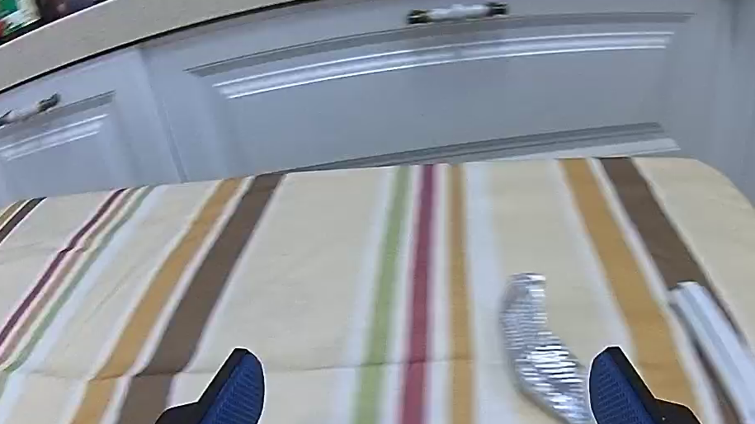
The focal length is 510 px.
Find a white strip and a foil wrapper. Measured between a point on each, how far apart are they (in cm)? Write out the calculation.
White strip: pixel (740, 371), depth ≈ 19.5 cm
Foil wrapper: pixel (548, 371), depth ≈ 20.7 cm
Offset across the image ≈ 9.1 cm
Depth offset = 20.7 − 19.5 = 1.2 cm
Total distance = √(offset across the image² + depth offset²) = √(9.1² + 1.2²) = 9.2 cm
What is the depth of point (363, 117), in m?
0.618
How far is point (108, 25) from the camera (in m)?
0.492
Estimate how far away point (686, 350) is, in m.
0.218
